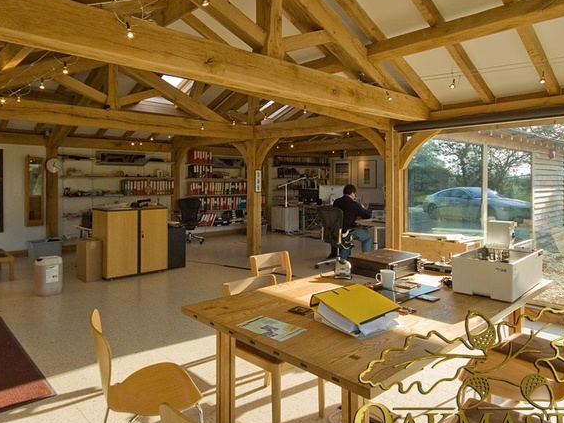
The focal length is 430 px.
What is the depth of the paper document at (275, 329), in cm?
209.8
